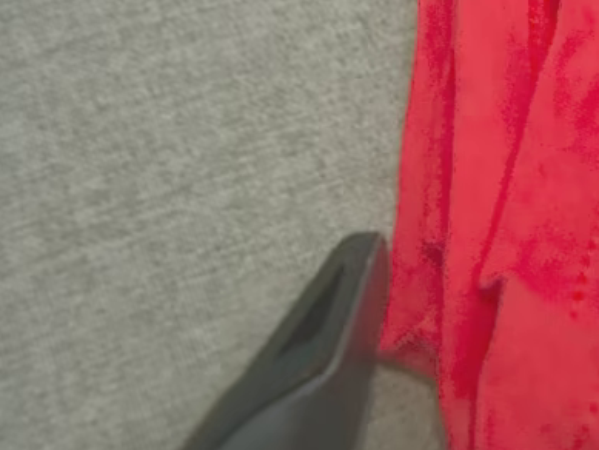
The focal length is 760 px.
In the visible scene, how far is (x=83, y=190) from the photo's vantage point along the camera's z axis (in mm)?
122

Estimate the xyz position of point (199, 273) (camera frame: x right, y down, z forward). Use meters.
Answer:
(-0.013, 0.007, 0.115)

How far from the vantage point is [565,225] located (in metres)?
0.098

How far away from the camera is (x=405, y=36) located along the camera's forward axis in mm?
129

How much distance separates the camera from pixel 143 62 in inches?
5.20

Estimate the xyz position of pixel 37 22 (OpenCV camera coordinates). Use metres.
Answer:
(-0.041, -0.034, 0.138)

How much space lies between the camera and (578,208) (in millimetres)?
99

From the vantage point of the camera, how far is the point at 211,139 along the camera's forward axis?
0.124 metres

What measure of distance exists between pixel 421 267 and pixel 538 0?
50 millimetres

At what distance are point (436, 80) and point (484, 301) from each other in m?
0.041

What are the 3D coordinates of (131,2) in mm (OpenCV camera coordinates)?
(-27, -38, 138)

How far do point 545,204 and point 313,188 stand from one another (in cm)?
3.6

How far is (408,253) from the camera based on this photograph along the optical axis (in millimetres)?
109

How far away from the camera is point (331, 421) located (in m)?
0.082

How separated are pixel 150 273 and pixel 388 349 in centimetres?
3.6

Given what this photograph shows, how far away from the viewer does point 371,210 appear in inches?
4.55
